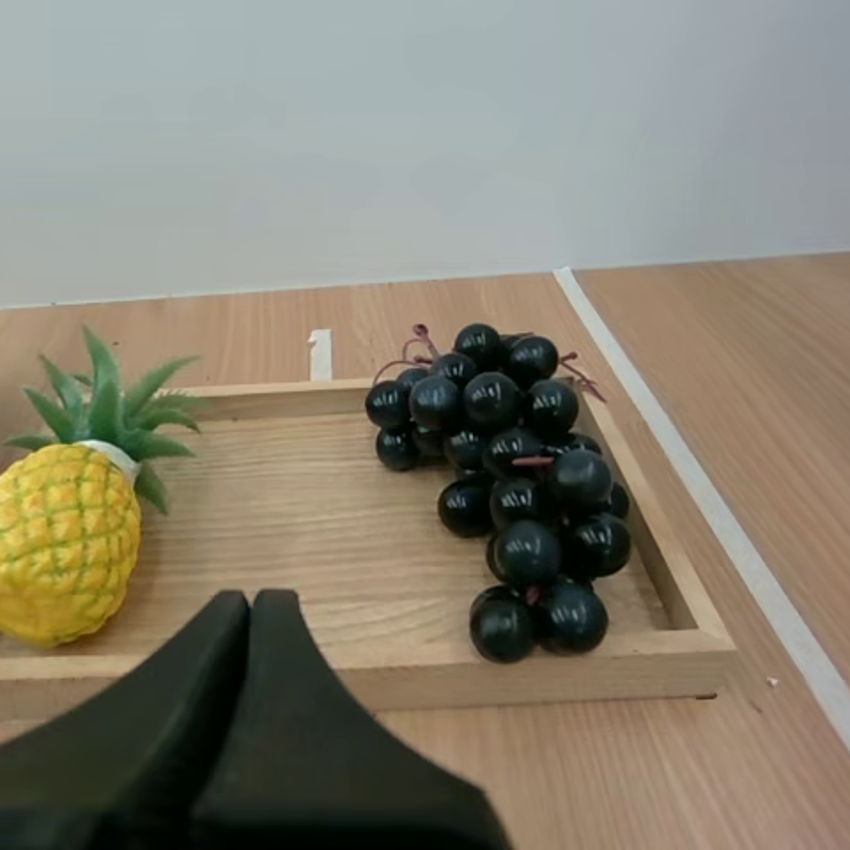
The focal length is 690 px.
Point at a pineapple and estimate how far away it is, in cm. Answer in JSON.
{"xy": [41, 562], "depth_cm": 20.9}
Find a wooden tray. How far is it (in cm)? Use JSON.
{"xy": [285, 500], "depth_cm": 29.4}
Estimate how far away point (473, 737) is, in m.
0.215
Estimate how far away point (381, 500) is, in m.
0.290
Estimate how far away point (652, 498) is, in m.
0.258
